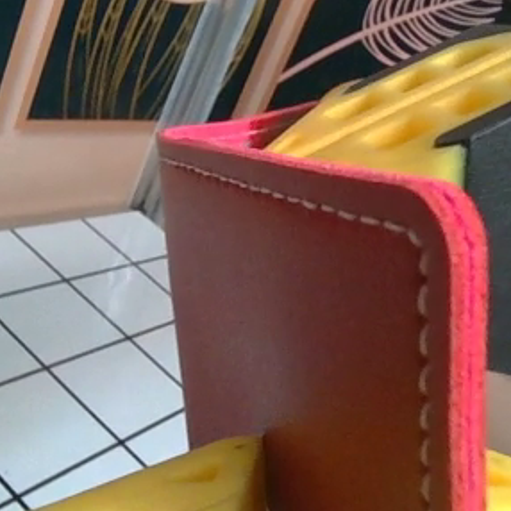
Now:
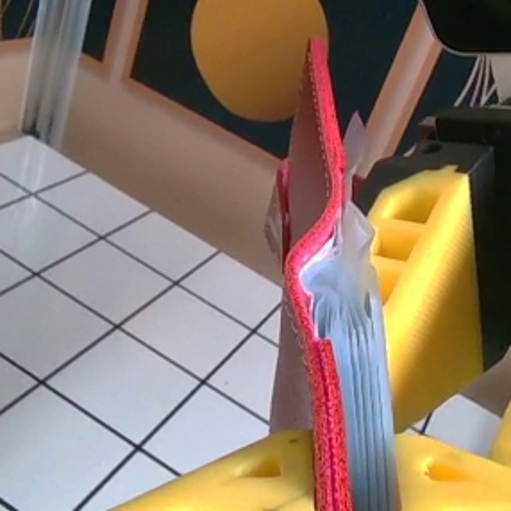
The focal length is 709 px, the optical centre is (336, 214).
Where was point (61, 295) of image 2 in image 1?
[149, 362]
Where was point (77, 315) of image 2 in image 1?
[162, 383]
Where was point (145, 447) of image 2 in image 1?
out of view
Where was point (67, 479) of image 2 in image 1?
out of view
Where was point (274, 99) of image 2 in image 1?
hidden
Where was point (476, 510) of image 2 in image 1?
on the gripper
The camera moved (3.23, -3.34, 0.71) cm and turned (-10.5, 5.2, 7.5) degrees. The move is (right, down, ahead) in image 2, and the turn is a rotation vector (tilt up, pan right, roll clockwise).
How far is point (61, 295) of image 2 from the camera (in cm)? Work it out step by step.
Match in image 1: (149, 362)
Lens distortion: small
Without the rotation = (149, 362) rotated by (10.5, -5.2, -7.5) degrees = (97, 260)
Parallax in x = 97 − 61 = 36 px
Pixels from centre = 97 − 336 = -239 px
Depth = (focal length × move right − pixels from centre × move ahead) / parallax = (709 × 3.23 − (-239) × 0.71) / 36 = (2290.07 − (-169.69)) / 36 = 2459.76 / 36 = 68.3 cm
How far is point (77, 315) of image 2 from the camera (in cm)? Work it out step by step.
Match in image 1: (162, 383)
Lens distortion: small
Without the rotation = (162, 383) rotated by (10.5, -5.2, -7.5) degrees = (114, 278)
Parallax in x = 114 − 77 = 37 px
Pixels from centre = 114 − 336 = -222 px
Depth = (focal length × move right − pixels from centre × move ahead) / parallax = (709 × 3.23 − (-222) × 0.71) / 37 = (2290.07 − (-157.62)) / 37 = 2447.69 / 37 = 66.2 cm
